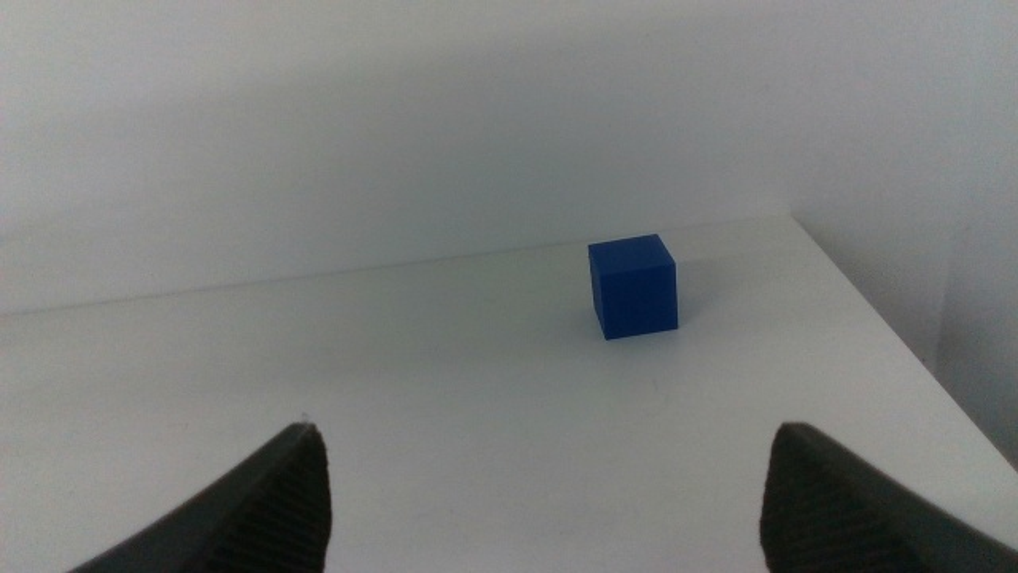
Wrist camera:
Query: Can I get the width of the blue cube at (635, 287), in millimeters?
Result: roughly 55 mm
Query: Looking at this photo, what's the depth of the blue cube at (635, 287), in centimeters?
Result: roughly 47.1 cm
